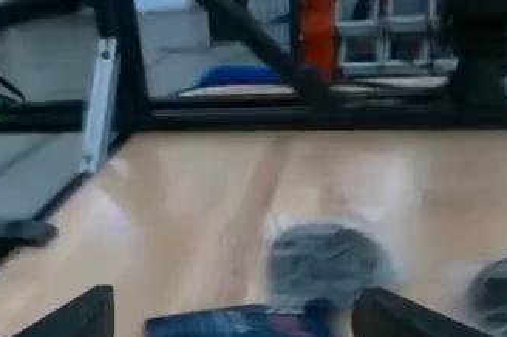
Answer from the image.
Q1. I need to line up with the dark-blue bottle located at 244,336. How far sideways? Use a full sentence.
A1. To line the gripper up with the dark-blue bottle located at 244,336, it needs to move 0.021 metres to the right.

Q2. how much further forward from the fingertips to the dark-blue bottle located at 244,336
Use a full sentence.
A2. For the fingertips to be even with the dark-blue bottle located at 244,336, the arm must advance 0.125 metres.

Q3. State the up/down offset of the dark-blue bottle located at 244,336 from the gripper's pointing line in the tool frame. Use a full sentence.
A3. In the end effector frame, the vertical misalignment between the approach axis and the dark-blue bottle located at 244,336 is 0.092 metres down.

